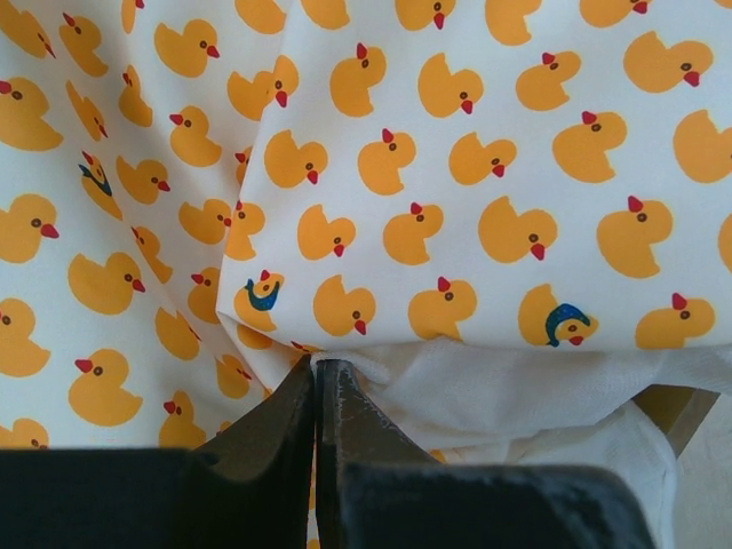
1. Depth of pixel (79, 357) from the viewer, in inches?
Somewhere near 4.4 in.
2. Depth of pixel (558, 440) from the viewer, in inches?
Somewhere near 6.7 in.
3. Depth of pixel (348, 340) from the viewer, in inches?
Somewhere near 5.0 in.
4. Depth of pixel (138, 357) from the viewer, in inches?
Somewhere near 4.6 in.
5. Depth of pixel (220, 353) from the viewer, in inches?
Somewhere near 5.3 in.
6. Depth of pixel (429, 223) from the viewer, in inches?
Somewhere near 4.9 in.
